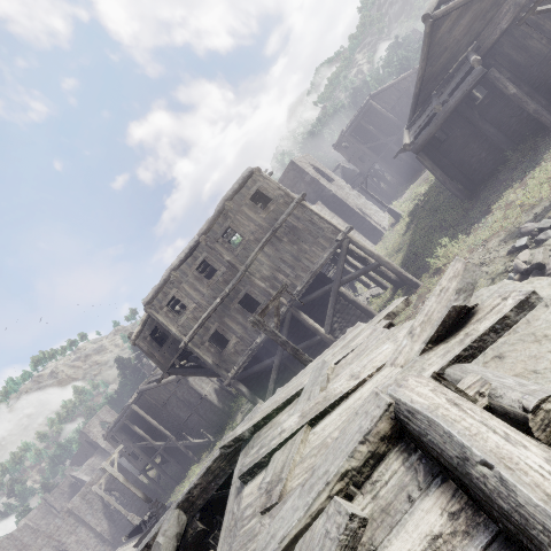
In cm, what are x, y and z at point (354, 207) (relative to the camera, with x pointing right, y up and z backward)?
(743, 643, -3606)

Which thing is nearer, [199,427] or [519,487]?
[519,487]

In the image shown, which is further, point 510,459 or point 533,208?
point 533,208

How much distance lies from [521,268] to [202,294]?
13.1m

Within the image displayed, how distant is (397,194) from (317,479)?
160 feet

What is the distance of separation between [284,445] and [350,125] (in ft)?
162

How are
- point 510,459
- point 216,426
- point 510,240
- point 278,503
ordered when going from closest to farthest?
point 510,459, point 278,503, point 510,240, point 216,426

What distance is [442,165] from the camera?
2221 cm

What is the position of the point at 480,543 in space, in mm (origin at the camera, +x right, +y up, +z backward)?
(887, -1166, -1552)

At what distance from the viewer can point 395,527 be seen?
6.31 feet

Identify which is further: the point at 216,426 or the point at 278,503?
the point at 216,426

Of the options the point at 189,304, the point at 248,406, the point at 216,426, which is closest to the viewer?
the point at 189,304

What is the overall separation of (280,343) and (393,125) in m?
45.6

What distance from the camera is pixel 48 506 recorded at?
189 ft

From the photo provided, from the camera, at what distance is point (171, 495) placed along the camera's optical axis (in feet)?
114

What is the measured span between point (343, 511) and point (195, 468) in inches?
1344

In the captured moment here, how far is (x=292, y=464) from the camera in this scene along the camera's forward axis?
3361 mm

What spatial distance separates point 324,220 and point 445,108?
816 centimetres

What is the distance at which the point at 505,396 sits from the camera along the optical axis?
2242 mm

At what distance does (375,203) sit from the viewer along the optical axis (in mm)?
52289

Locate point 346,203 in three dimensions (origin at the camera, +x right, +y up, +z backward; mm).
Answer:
(6606, 6696, -35732)

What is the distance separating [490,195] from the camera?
18.8 metres

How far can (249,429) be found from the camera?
17.9 ft
